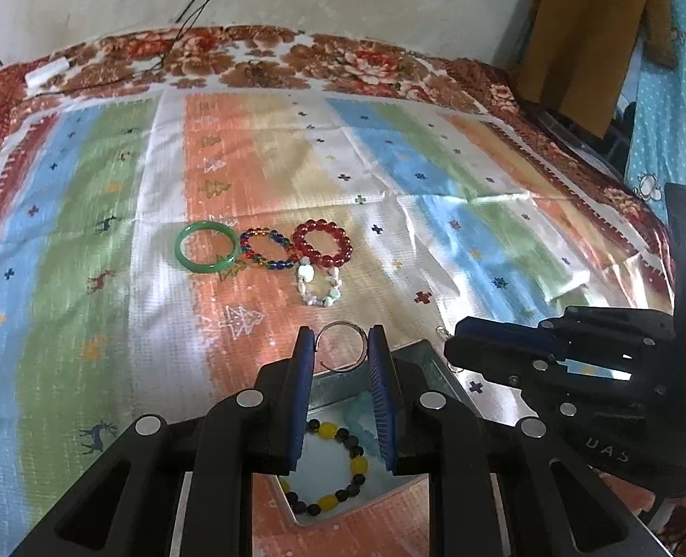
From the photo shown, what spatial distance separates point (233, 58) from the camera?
2.380 ft

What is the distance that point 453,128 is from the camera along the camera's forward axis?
0.782 m

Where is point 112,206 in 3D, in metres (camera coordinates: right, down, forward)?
(-0.291, -0.086, 0.340)

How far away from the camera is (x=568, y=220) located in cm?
59.9

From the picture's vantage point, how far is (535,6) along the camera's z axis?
798 millimetres

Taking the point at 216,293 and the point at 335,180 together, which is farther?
the point at 335,180

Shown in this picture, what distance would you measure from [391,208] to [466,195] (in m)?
0.175

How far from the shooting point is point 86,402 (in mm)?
196

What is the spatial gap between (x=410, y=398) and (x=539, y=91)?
1351 millimetres

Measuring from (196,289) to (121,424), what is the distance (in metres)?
0.152

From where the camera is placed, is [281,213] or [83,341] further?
[281,213]

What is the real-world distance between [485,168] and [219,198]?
0.556 m

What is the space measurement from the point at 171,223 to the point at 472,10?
1.333 m

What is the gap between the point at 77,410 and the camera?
189mm

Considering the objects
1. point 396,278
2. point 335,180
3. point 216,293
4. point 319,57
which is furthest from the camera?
point 319,57

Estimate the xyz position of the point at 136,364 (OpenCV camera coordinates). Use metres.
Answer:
(-0.171, 0.074, 0.234)

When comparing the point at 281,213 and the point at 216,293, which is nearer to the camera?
the point at 216,293

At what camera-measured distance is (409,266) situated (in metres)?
0.393

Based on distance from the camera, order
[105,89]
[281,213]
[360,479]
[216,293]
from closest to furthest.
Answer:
1. [360,479]
2. [216,293]
3. [281,213]
4. [105,89]

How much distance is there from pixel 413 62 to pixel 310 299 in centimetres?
99.5

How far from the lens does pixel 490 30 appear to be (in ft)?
3.284

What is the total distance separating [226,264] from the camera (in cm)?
33.3

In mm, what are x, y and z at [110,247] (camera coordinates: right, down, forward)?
(-256, -30, 302)
